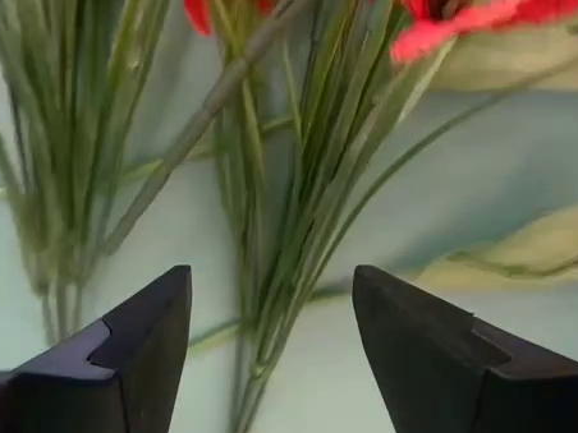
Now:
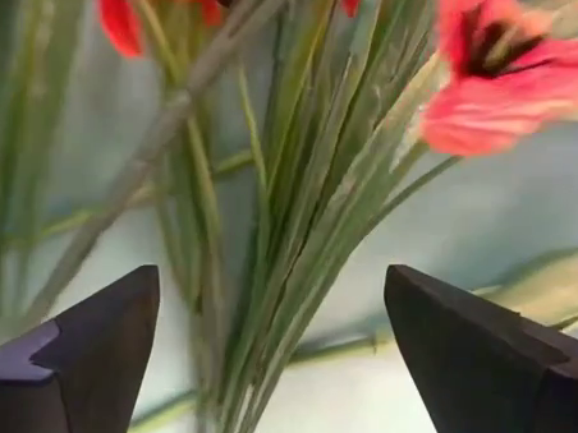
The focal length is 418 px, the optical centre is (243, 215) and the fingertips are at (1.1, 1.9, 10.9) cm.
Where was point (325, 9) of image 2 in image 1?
out of view
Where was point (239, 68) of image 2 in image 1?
[284, 42]
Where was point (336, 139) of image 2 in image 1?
[357, 104]
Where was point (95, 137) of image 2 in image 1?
[168, 100]
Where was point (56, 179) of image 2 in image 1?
[137, 133]
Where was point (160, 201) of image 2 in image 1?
[217, 153]
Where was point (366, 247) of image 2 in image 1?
[383, 196]
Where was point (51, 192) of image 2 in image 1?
[131, 144]
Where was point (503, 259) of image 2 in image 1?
[509, 217]
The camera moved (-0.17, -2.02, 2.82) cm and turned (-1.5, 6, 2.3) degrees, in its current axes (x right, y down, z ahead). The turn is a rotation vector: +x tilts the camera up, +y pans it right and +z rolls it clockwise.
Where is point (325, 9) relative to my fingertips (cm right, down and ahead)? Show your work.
Same point in image 1: out of view, so can't triangulate
Estimated depth: about 10.9 cm
Right of the camera = (x - centre x) * depth / focal length = (325 - 243) * 10.9 / 418 = 2.1 cm
Down from the camera = (y - centre y) * depth / focal length = (9 - 215) * 10.9 / 418 = -5.4 cm
From the fingertips = (right, down, depth) - fingertips = (2.1, -5.4, 10.9) - (1.1, 1.9, 10.9) = (1.0, -7.3, 0.0) cm
Between the fingers? no
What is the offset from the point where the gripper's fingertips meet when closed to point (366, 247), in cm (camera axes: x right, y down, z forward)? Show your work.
Same point in image 1: (383, 196)
Lens distortion: small
Corrected for the turn = (383, 196) rotated by (1.5, -6, -2.3) degrees = (335, 181)
Shift in y = 181 - 247 = -66 px
Pixels from centre = 181 - 215 = -34 px
Depth = (focal length * move down - pixels from centre * move ahead) / shift = (418 * (-2.02) - (-34) * 2.82) / (-66) = (-844.36 - (-95.88)) / (-66) = -748.48 / (-66) = 11.3 cm
Right of the camera = (x - centre x) * depth / focal length = (366 - 243) * 11.3 / 418 = 3.3 cm
Down from the camera = (y - centre y) * depth / focal length = (247 - 215) * 11.3 / 418 = 0.9 cm
From the fingertips = (right, down, depth) - fingertips = (3.3, 0.9, 11.3) - (1.1, 1.9, 10.9) = (2.2, -1.0, 0.4) cm
Between the fingers? maybe
